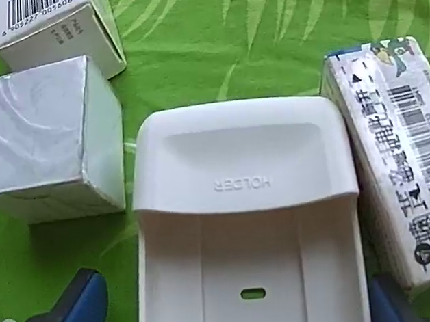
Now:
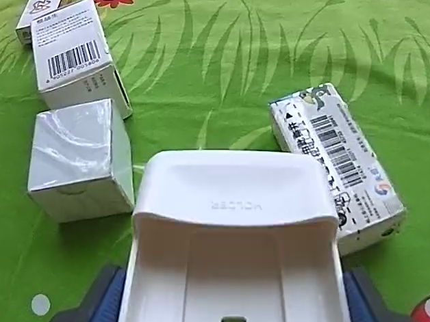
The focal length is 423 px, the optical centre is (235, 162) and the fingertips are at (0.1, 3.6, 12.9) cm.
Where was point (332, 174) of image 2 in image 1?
[417, 181]
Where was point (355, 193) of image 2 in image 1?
out of view
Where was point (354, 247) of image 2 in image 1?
out of view
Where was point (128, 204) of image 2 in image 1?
[112, 203]
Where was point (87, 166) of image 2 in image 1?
[49, 162]
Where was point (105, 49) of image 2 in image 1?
out of view
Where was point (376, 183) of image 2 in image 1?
out of view
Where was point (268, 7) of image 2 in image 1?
out of view
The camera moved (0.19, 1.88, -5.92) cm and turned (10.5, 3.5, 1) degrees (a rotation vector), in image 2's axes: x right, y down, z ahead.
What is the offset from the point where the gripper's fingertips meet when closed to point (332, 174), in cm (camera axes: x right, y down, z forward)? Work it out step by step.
In image 1: (417, 181)
Lens distortion: significant, but it mostly cancels in the depth
Without the rotation = (417, 181) rotated by (-10.5, -3.5, -1) degrees = (392, 256)
Shift in y = 256 - 174 = 82 px
Pixels from centre = 256 - 162 = 94 px
Depth = (focal length · move down - pixels from centre · move ahead) / shift = (423 · 1.88 - 94 · (-5.92)) / 82 = (795.24 - (-556.48)) / 82 = 1351.72 / 82 = 16.5 cm
Right of the camera = (x - centre x) · depth / focal length = (332 - 235) · 16.5 / 423 = 3.8 cm
Down from the camera = (y - centre y) · depth / focal length = (174 - 162) · 16.5 / 423 = 0.5 cm
From the fingertips = (right, down, depth) - fingertips = (3.8, 0.5, 16.5) - (0.1, 3.6, 12.9) = (3.7, -3.1, 3.6) cm
Between the fingers? no
